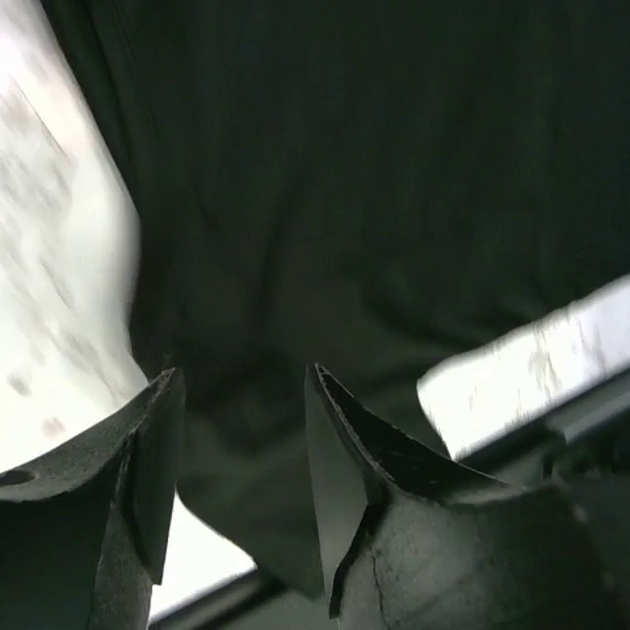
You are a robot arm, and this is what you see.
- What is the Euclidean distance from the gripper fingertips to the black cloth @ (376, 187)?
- Around 0.169 meters.
